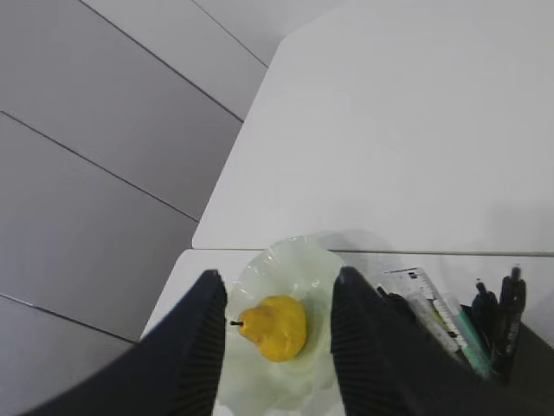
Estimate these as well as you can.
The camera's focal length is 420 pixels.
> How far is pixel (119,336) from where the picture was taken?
Around 125.8 centimetres
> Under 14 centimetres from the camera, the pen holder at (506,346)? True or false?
False
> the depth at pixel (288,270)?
Around 56.6 centimetres
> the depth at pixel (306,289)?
Around 55.2 centimetres
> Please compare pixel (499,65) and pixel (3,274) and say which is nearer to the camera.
Pixel (499,65)
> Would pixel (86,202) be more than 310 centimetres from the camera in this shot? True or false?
False
